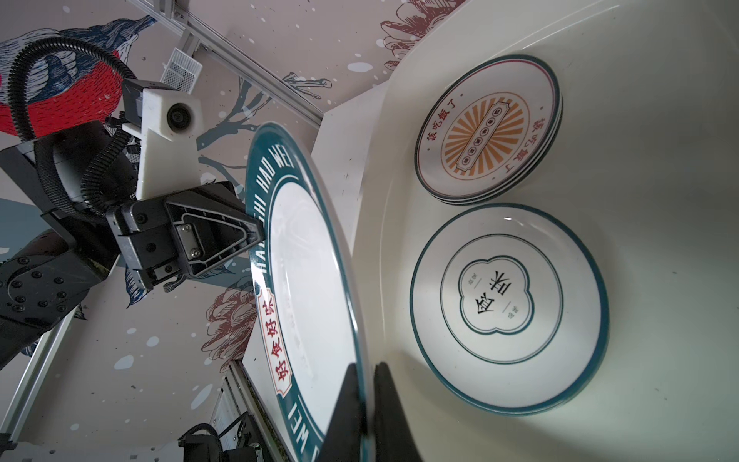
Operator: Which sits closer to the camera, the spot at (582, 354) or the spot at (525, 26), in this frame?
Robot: The spot at (582, 354).
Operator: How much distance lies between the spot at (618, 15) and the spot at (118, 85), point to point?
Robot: About 85.0 centimetres.
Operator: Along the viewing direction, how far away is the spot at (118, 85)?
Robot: About 56.0 centimetres.
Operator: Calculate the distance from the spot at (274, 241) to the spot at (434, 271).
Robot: About 21.1 centimetres.
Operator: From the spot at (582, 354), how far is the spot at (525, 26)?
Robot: About 33.9 centimetres.
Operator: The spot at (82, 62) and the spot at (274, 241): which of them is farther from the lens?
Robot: The spot at (82, 62).
